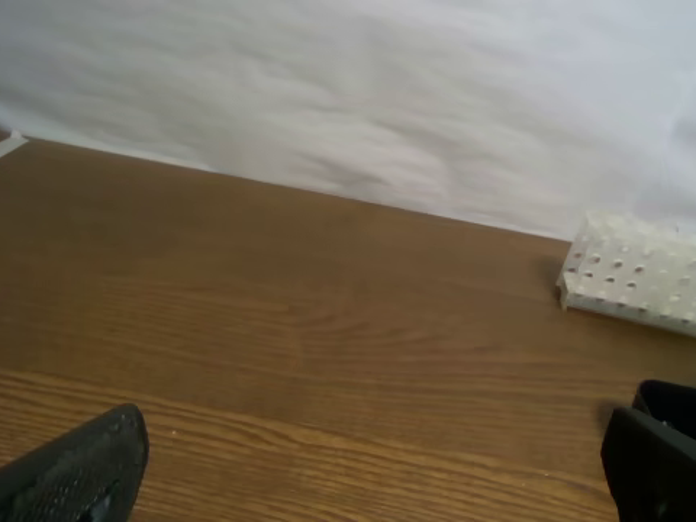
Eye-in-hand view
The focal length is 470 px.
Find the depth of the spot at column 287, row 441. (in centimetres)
about 29.9 cm
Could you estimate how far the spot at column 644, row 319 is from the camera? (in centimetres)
about 46.2 cm
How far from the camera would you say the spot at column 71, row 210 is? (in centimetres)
about 51.4 cm
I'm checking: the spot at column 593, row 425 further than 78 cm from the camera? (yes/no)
no
